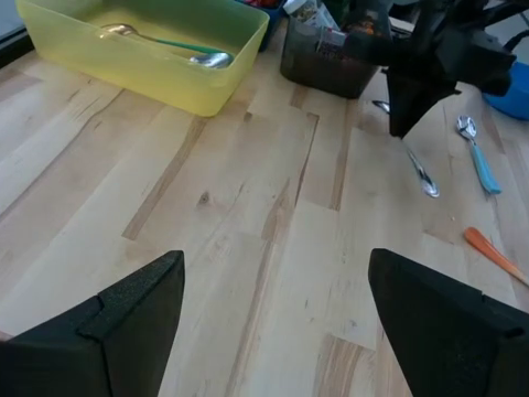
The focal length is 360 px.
- To hold on to the blue handle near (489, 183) for as long as possible while panning, which way should the camera go, left or right?
- right
- If the robot's leftward approach in the camera view was meant to end in line with the blue handle, which error did it make, stopped short or overshot?
- overshot
